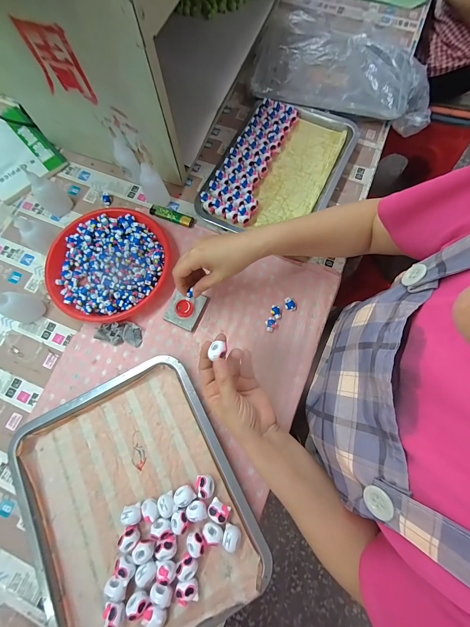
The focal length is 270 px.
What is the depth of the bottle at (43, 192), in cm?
45.9
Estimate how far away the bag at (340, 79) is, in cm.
54.9
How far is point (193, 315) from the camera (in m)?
0.416
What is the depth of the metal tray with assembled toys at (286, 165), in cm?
49.3
